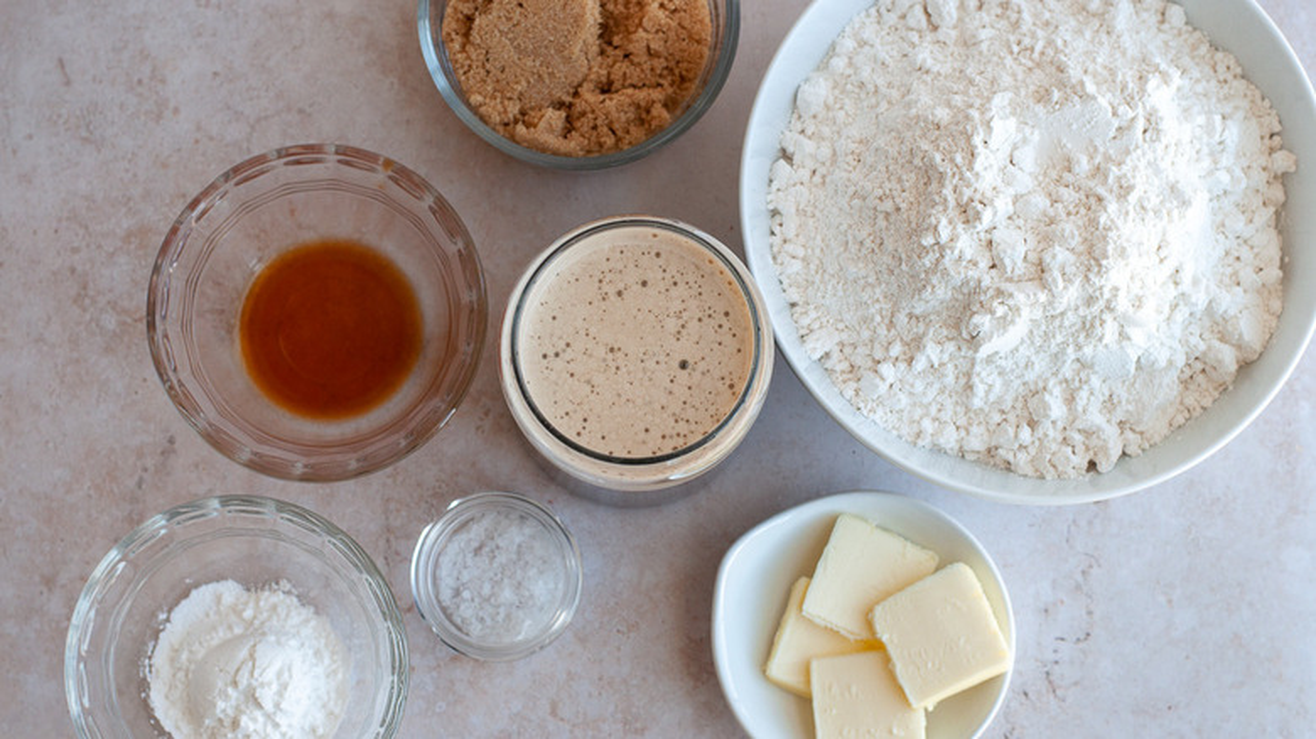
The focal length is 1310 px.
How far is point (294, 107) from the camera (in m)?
0.458
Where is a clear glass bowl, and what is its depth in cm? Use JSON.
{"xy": [275, 228], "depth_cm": 43.5}
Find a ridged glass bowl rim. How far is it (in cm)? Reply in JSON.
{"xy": [302, 454], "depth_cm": 42.0}
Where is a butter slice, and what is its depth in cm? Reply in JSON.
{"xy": [942, 635], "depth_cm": 41.5}
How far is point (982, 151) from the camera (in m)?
0.377
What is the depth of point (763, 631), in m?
0.438
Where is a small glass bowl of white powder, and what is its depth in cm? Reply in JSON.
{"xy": [496, 576], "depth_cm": 44.0}
